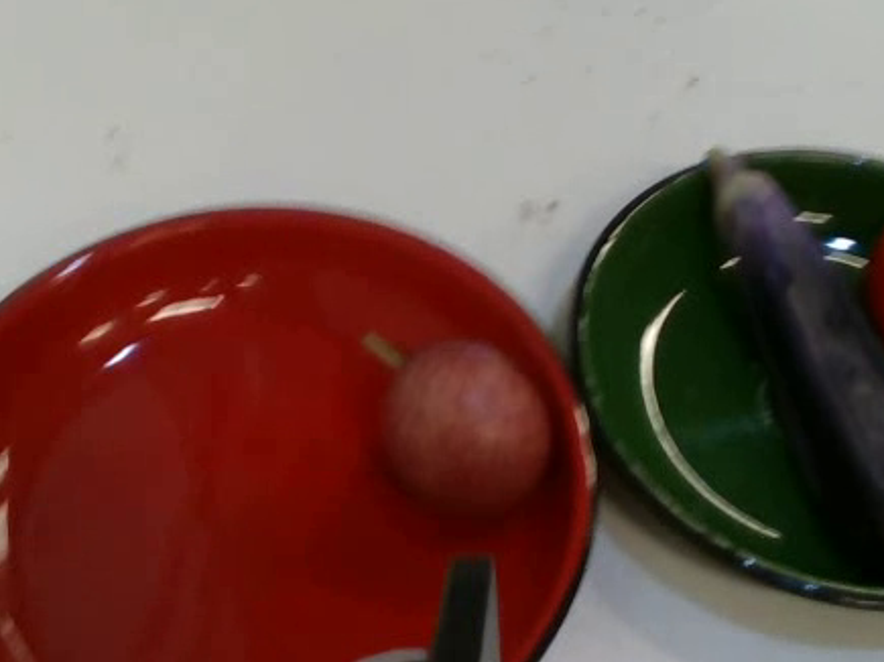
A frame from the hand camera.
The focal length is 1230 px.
If you flipped this picture across its horizontal axis, on which side of the reddish-brown round fruit located at (466,423) would the purple eggplant be: left or right? Format: JSON
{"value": "right"}
To bring the purple eggplant into the middle of the view after focusing on the reddish-brown round fruit located at (466,423), should I tell the operator to pan right or left? Format: JSON
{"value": "right"}
